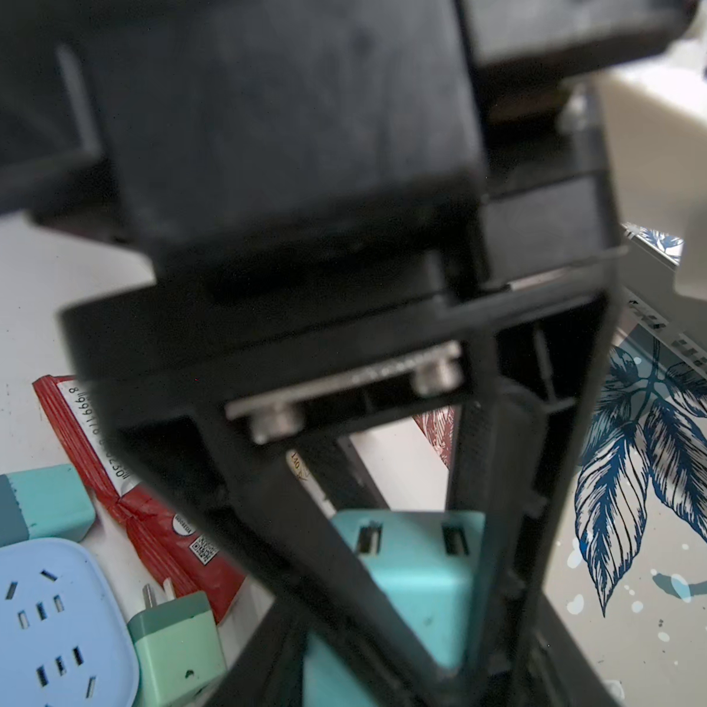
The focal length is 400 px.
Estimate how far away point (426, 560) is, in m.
0.08
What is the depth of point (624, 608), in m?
0.53
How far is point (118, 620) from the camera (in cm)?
19.9
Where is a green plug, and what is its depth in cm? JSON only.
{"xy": [174, 637], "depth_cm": 21.3}
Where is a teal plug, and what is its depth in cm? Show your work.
Location: (29, 504)
Opposite edges: (1, 474), (10, 544)
Span in the image = √((10 − 1)² + (544 − 474)²) = 71 px
True span ≈ 3.7 cm
Depth = focal length × true span / span in the image = 400 × 3.7 / 71 = 20.8 cm
